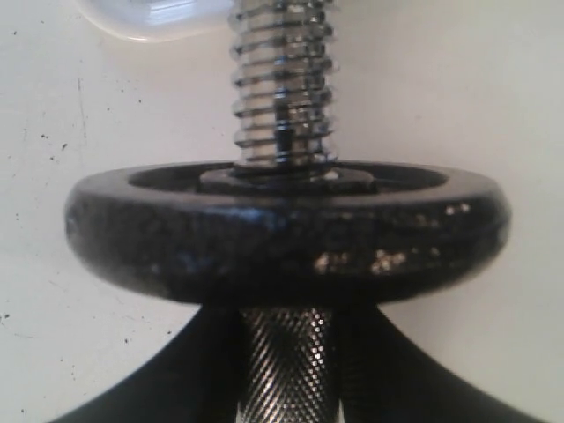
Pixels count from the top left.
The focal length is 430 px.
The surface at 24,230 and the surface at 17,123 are 0.04 metres apart.
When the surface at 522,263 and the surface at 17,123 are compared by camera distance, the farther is the surface at 522,263.
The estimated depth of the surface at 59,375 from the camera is 0.15 metres.
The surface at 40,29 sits 0.16 metres from the camera.
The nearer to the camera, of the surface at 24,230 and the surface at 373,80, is the surface at 24,230.
